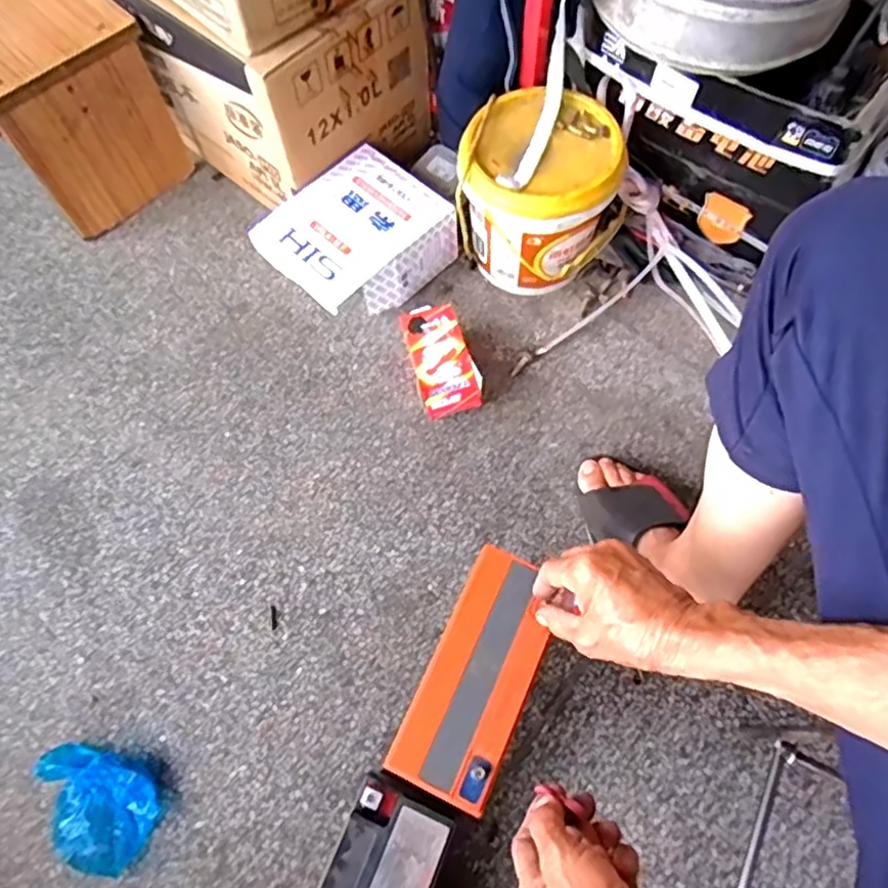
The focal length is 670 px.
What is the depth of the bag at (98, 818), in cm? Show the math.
Opposite edges: (98, 746), (98, 876)
Physical span ≈ 11.6 cm
Span in pixels = 876 - 746 = 130 px
Distance from the camera = focal length * physical span / span in pixels = 670 * 11.6 / 130 = 59.8 cm
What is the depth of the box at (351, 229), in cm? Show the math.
Opposite edges: (285, 277), (410, 173)
Physical span ≈ 19.9 cm
Span in pixels = sqrt((410 - 285)^2 + (277 - 173)^2) = 163 px
Distance from the camera = focal length * physical span / span in pixels = 670 * 19.9 / 163 = 81.8 cm
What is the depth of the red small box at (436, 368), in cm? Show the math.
Opposite edges: (425, 305), (457, 413)
Physical span ≈ 12.8 cm
Span in pixels = sqrt((457 - 425)^2 + (413 - 305)^2) = 113 px
Distance from the camera = focal length * physical span / span in pixels = 670 * 12.8 / 113 = 75.9 cm
